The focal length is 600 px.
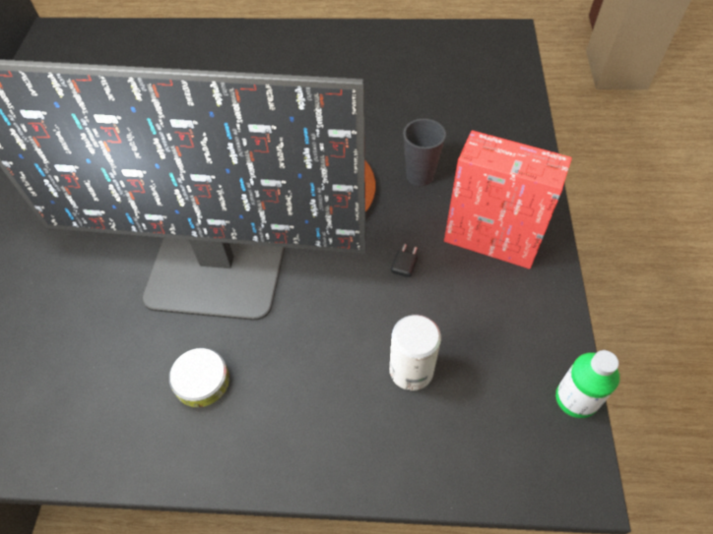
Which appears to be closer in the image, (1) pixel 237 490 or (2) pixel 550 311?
(1) pixel 237 490

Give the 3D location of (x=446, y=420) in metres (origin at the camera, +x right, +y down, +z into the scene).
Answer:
(0.132, 0.225, 0.873)

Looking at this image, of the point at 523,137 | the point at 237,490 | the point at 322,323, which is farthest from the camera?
the point at 523,137

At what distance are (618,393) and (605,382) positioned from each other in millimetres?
985

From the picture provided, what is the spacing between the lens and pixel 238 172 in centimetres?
79.4

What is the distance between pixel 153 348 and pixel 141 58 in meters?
0.753

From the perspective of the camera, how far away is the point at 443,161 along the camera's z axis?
116.0 centimetres

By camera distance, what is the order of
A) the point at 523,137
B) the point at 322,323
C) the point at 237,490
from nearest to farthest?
the point at 237,490 → the point at 322,323 → the point at 523,137

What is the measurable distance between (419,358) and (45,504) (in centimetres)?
56.9

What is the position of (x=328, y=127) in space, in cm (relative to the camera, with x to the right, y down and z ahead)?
(-3.3, -16.6, 70.9)

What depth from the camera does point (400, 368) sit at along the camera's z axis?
0.847 meters

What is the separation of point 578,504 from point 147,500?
1.936 ft

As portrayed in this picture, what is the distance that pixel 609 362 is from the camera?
0.780 meters

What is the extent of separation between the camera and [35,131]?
2.531 feet

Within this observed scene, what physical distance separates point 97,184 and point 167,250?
0.216m

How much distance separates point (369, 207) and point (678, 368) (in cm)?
114.7

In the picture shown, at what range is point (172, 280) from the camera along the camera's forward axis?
100.7cm

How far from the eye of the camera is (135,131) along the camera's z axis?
75.1cm

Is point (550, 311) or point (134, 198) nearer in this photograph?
point (134, 198)

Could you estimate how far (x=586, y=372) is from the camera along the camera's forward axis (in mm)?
798

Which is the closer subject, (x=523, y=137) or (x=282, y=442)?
(x=282, y=442)

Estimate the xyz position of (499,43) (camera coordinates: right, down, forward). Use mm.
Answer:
(324, -505, 1359)

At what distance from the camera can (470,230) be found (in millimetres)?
1001
